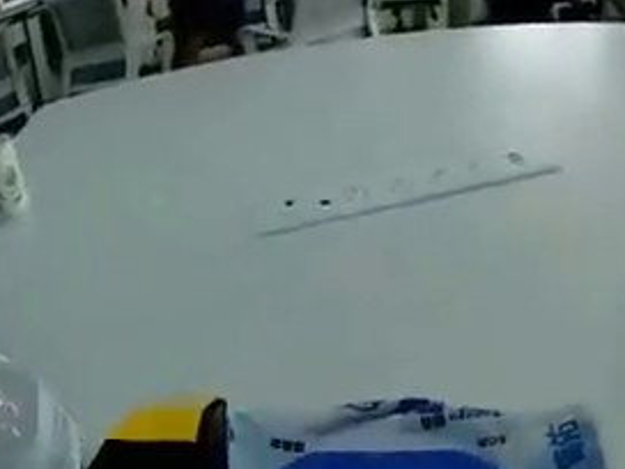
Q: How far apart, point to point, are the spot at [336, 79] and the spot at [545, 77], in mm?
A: 324 mm or so.
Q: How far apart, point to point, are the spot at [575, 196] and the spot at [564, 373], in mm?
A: 204 mm or so.
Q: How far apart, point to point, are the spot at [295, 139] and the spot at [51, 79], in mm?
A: 2715 mm or so.
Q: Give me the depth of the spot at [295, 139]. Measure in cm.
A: It's roughly 55.7 cm from the lens.
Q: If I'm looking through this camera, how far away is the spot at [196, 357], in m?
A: 0.311 m from the camera.
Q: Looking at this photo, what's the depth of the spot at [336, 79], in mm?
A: Around 718 mm.
